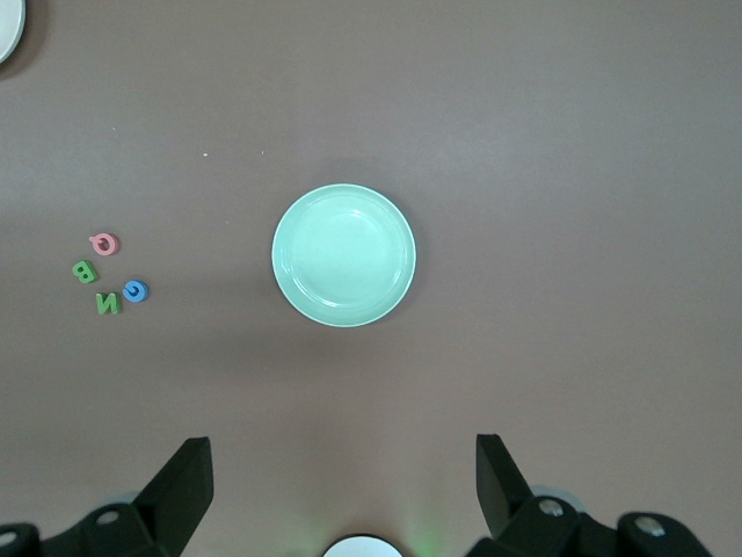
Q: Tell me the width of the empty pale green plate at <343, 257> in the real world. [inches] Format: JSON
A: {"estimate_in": 8}
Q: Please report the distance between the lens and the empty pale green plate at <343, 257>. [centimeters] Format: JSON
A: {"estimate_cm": 64}
